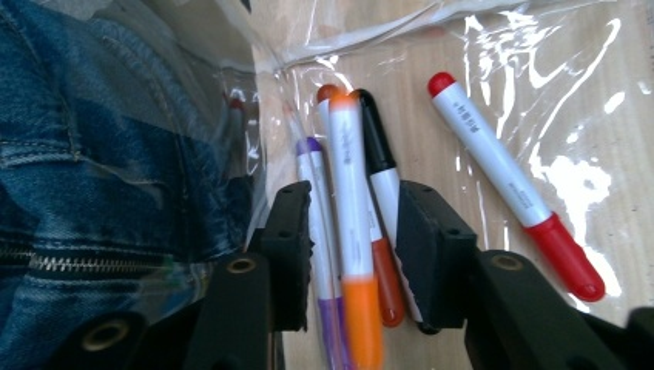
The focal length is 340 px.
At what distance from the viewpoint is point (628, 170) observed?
170 millimetres

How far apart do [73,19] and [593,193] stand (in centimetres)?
33.4

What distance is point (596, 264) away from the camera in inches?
6.74

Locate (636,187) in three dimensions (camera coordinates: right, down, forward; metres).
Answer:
(0.157, 0.001, 0.169)

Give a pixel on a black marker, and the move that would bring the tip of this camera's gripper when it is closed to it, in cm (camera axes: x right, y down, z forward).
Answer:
(378, 154), offset (1.8, -2.2, 6.3)

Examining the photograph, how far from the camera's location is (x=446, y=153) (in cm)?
18.4

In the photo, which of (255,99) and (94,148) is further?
(255,99)

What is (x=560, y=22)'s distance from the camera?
17.6cm

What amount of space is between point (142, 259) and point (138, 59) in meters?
0.158

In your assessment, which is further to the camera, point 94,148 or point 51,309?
point 94,148

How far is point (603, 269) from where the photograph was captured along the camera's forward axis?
17.0 cm

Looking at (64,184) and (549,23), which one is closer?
(64,184)

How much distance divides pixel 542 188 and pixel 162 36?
0.925 ft

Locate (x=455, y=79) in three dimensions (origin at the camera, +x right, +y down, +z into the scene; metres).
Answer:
(0.071, -0.058, 0.184)

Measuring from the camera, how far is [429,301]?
0.078m

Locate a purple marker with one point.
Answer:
[315,202]

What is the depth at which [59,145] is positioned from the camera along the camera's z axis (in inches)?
6.36

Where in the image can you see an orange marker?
(350, 208)

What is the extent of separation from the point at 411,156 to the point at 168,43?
0.669 ft

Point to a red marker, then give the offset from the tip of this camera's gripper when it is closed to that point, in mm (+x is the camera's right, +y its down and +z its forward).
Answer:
(511, 176), offset (83, -11, 54)

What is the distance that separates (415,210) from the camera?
0.088 metres
